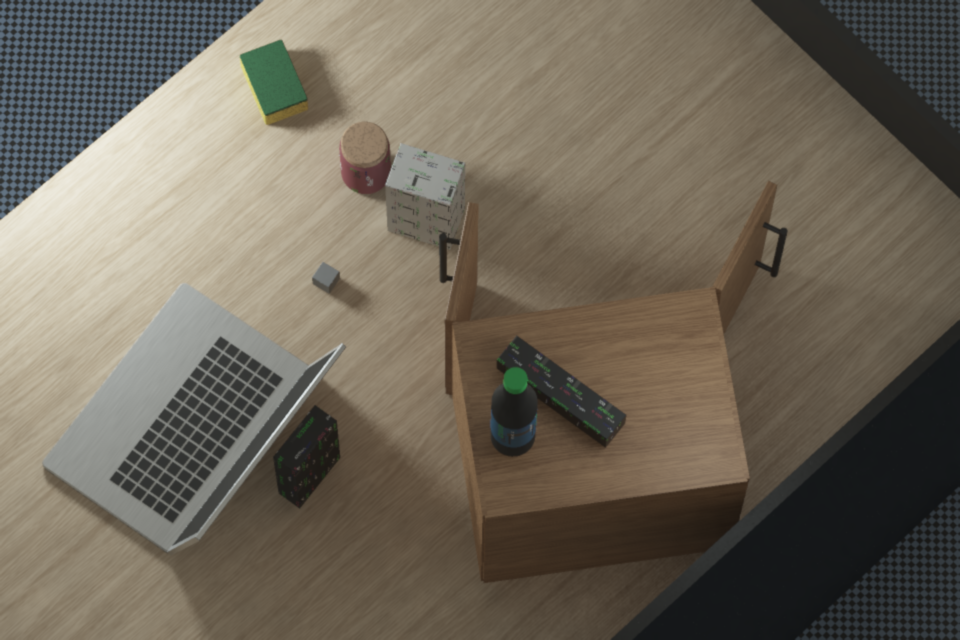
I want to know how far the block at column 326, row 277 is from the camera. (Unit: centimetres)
Approx. 530 centimetres.
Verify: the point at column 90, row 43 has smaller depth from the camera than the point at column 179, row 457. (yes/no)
No.
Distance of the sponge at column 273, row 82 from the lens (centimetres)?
Approx. 539 centimetres.
